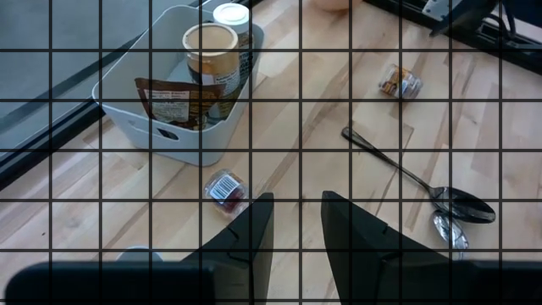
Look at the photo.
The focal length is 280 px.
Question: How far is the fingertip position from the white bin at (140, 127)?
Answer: about 9.3 inches

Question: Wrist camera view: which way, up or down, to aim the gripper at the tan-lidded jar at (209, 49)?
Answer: up

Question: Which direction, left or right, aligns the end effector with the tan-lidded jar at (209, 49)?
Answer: left

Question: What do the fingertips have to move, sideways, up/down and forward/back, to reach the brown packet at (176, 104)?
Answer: left by 4.3 inches, up by 0.3 inches, forward by 7.1 inches

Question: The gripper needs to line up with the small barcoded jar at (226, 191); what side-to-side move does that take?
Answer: left by 2.3 inches

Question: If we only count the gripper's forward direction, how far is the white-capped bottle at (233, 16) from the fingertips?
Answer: about 10.2 inches

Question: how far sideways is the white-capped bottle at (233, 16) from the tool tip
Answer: left by 2.3 inches

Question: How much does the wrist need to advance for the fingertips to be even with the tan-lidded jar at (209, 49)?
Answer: about 8.0 inches

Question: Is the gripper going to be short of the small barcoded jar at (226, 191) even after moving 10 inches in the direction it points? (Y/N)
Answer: N

